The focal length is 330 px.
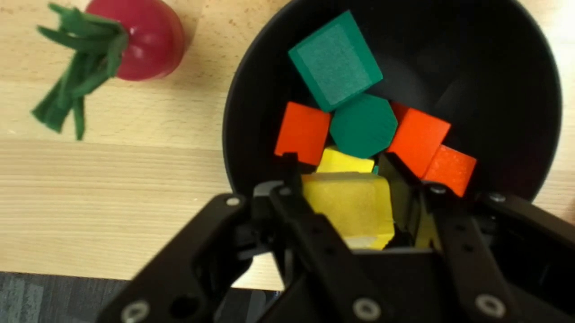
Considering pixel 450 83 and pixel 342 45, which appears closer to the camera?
pixel 342 45

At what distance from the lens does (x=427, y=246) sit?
103mm

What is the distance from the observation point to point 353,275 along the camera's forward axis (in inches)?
2.91

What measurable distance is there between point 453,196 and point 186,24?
0.190m

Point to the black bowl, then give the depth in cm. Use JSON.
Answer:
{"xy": [508, 81], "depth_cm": 18.0}

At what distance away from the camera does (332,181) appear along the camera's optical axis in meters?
0.149

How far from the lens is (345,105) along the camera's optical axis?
7.47 inches

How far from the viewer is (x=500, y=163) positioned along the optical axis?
19.5cm

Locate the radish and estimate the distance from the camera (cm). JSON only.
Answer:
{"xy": [154, 42], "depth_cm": 17.6}

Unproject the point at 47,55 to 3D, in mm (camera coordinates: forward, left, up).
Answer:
(228, 166, 74)

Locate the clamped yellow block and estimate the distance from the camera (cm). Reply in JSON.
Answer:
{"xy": [352, 210], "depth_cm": 14.6}

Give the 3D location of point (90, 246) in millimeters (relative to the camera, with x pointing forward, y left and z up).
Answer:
(278, 168, -71)

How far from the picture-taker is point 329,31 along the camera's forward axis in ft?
0.555

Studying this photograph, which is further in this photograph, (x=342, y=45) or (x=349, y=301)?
(x=342, y=45)

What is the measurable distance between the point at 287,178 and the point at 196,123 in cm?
12.4

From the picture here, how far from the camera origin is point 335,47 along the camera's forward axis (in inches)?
6.75

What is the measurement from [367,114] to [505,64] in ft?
0.248

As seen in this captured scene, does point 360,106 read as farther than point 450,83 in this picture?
No

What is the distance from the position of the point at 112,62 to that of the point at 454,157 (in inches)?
7.48

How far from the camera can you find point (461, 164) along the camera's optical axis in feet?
0.668
